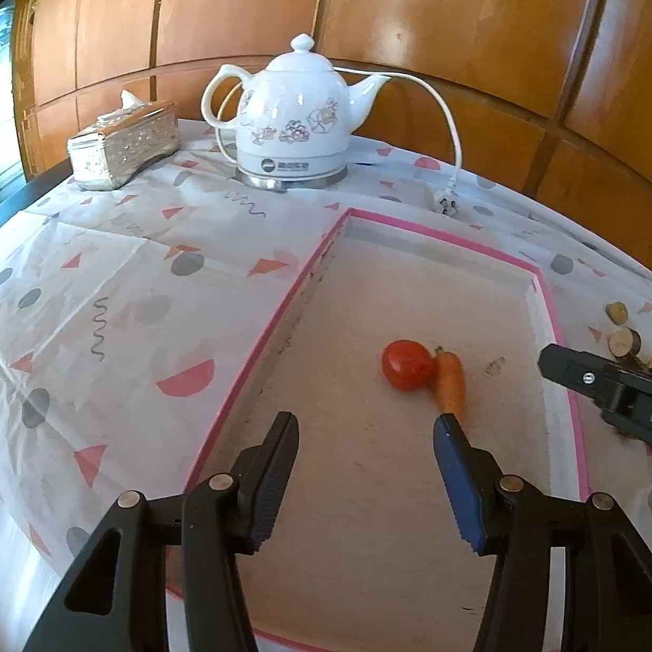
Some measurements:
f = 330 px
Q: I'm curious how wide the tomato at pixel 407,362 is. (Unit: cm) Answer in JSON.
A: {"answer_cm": 2.9}
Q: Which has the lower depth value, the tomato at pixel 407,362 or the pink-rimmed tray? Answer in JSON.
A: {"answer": "pink-rimmed tray"}
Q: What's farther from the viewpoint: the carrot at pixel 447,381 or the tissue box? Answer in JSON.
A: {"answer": "tissue box"}
